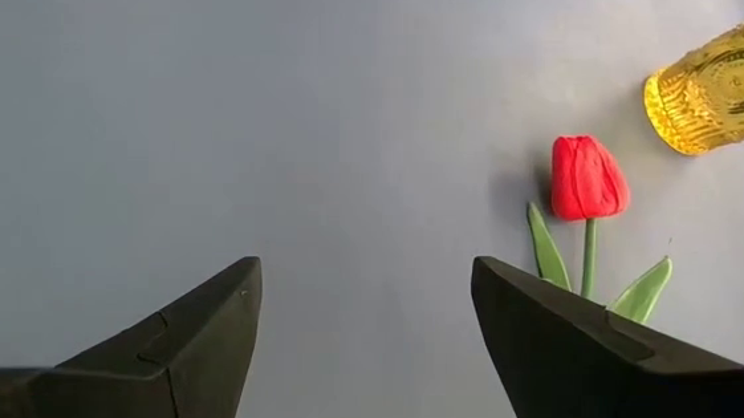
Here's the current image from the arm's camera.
Suppose a toy car drives from the stem at (592,220) straight to the photo's left side. Does it have to cross the middle of the photo? yes
If the camera image were mistakenly flipped horizontally, would the red tulip at (592,194) appear to the left or right of the gripper? left
To bring the red tulip at (592,194) within the gripper's grasp, should the gripper travel toward the camera image's left side? no
